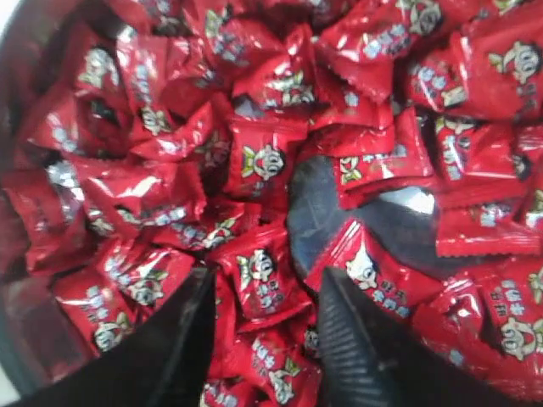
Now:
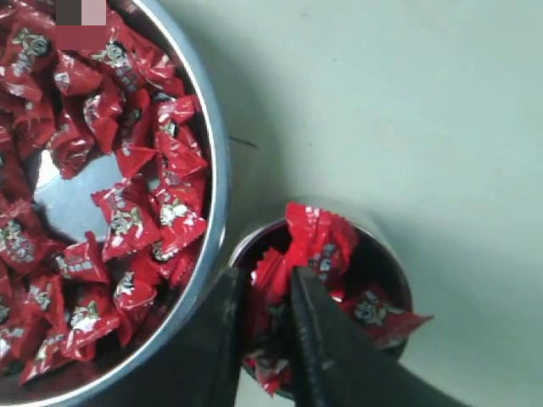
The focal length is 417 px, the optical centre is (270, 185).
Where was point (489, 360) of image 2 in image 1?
out of view
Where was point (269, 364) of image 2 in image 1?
moved
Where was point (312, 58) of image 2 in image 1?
out of view
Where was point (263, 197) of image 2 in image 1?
out of view
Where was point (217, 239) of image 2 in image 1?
out of view
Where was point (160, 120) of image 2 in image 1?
out of view
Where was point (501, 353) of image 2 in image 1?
out of view
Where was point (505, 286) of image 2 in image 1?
out of view
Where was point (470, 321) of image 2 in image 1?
out of view
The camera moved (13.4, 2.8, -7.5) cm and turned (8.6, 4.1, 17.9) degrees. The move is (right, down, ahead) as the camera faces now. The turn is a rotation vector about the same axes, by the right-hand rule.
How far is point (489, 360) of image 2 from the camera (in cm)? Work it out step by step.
Same point in image 1: out of view, so can't triangulate
Estimated depth ≈ 21.8 cm
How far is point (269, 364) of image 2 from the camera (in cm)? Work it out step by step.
Same point in image 1: it moved, so can't triangulate
Estimated depth ≈ 10.7 cm
